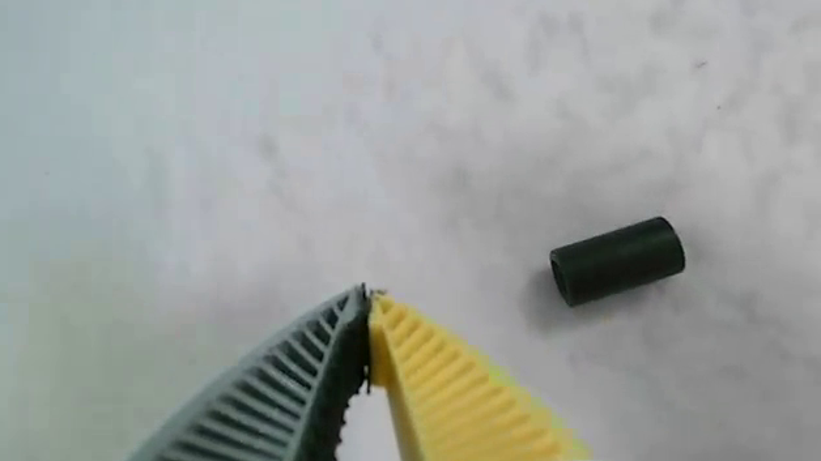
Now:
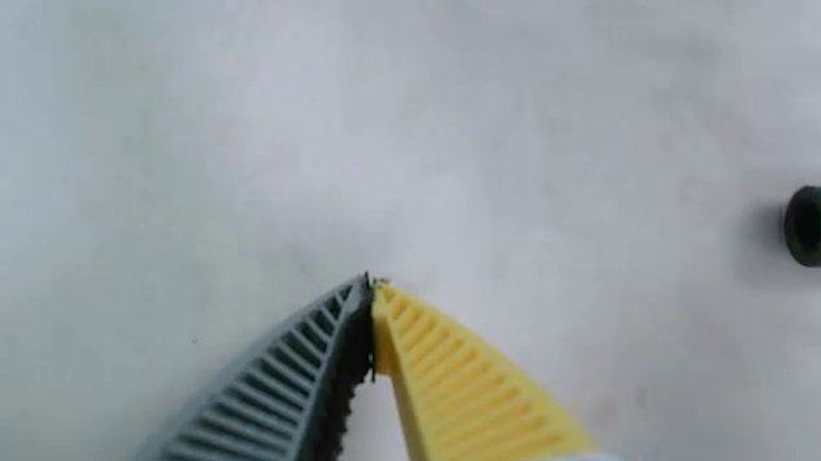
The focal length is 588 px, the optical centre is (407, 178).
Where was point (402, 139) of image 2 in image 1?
[278, 310]
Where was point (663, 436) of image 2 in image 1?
out of view
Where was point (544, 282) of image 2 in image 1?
hidden
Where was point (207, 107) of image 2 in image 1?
[126, 339]
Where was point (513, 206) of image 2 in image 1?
hidden
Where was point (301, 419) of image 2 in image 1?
on the gripper
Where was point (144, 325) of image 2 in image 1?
out of view
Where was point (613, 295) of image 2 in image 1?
hidden
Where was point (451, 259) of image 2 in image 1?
hidden
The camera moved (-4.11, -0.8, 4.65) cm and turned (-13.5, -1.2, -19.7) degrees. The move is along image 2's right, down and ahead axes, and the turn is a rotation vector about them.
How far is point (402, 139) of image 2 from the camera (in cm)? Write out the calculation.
Same point in image 1: (278, 310)
Lens distortion: small
Without the rotation = (278, 310) rotated by (13.5, 1.2, 19.7) degrees = (280, 124)
Shift in x = 280 − 402 = -122 px
Pixels from centre = 280 − 407 = -127 px
Depth = (focal length × move right − pixels from centre × move ahead) ÷ shift = (588 × (-4.11) − (-127) × 4.65) ÷ (-122) = (-2416.68 − (-590.55)) ÷ (-122) = -1826.13 ÷ (-122) = 15.0 cm
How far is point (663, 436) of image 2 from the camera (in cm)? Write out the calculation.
Same point in image 1: out of view, so can't triangulate
Depth ≈ 13.2 cm
